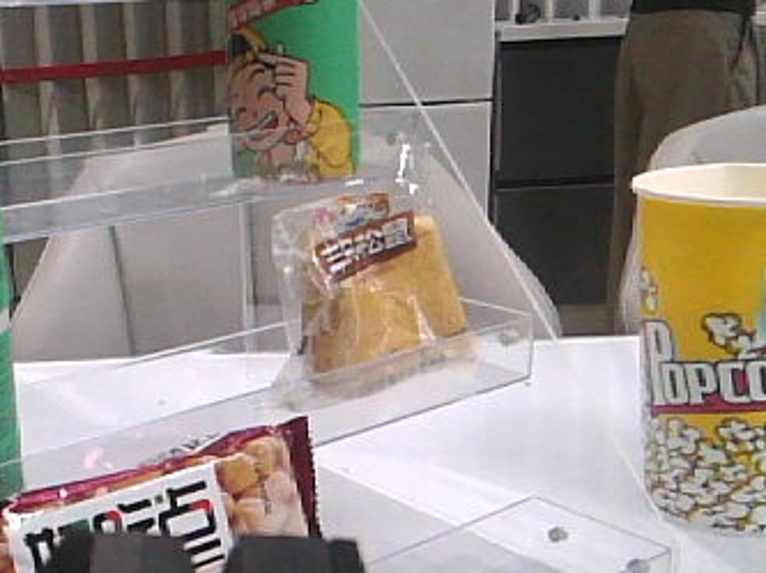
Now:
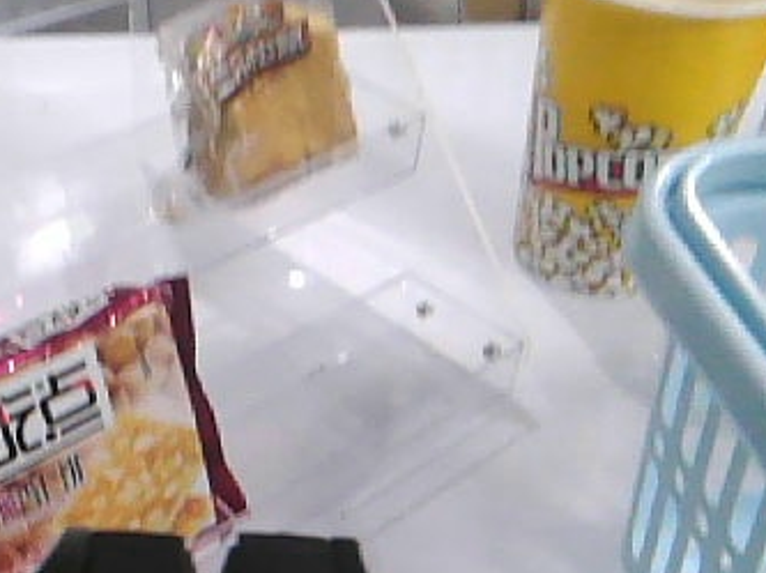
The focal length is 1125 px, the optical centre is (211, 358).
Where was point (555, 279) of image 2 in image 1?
[695, 516]
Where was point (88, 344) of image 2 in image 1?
[208, 464]
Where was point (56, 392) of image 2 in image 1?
[175, 508]
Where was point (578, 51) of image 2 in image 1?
[683, 267]
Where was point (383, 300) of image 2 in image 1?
[510, 538]
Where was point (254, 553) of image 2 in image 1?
on the gripper
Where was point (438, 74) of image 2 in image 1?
[542, 372]
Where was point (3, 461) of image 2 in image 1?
out of view
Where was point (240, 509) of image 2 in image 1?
out of view
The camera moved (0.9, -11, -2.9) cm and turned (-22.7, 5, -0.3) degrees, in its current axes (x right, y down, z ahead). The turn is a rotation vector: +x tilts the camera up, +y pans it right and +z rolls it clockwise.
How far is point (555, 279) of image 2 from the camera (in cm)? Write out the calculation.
Same point in image 1: (695, 516)
Lens distortion: small
Corrected for the turn = (695, 516) rotated by (22.7, -5, 0.3) degrees = (592, 67)
Disparity in y = 67 - 279 = -212 px
Pixels from centre = 67 - 358 = -291 px
Depth = (focal length * move down - pixels from centre * move ahead) / disparity = (1125 * (-11) - (-291) * (-2.9)) / (-212) = (-12375 - 843.9) / (-212) = -13218.9 / (-212) = 62.4 cm
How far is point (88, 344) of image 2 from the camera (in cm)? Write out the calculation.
Same point in image 1: (208, 464)
Lens distortion: small
Corrected for the turn = (208, 464) rotated by (22.7, -5, 0.3) degrees = (107, 6)
Disparity in y = 6 - 344 = -338 px
Pixels from centre = 6 - 358 = -352 px
Depth = (focal length * move down - pixels from centre * move ahead) / disparity = (1125 * (-11) - (-352) * (-2.9)) / (-338) = (-12375 - 1020.8) / (-338) = -13395.8 / (-338) = 39.6 cm
